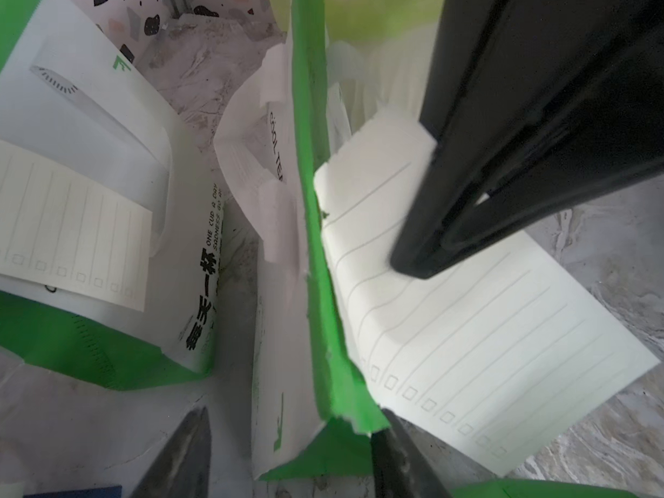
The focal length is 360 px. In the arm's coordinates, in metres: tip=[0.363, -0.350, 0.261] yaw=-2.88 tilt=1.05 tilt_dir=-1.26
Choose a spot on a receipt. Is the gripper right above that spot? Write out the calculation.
Receipt: pixel (482, 333)
Where the gripper would land: (322, 459)
Gap right in the image ~ 0.058 m
Gap up in the image ~ 0.024 m
Image right, in the arm's axes = (cos(yaw), sin(yaw)) = (cos(-2.88), sin(-2.88)) = (-0.966, -0.259)
Image up, in the arm's axes = (-sin(yaw), cos(yaw)) = (0.259, -0.966)
Move = gap right * image right + gap up * image up = 0.058 * (-0.966, -0.259) + 0.024 * (0.259, -0.966) = (-0.050, -0.038) m
Goal = tip + move = (0.363, -0.350) + (-0.050, -0.038) = (0.313, -0.388) m
Distance to move = sqrt((-0.050)**2 + (-0.038)**2) = 0.063 m
Lined up (within 0.02 m)? 0.063 >= 0.02, so no
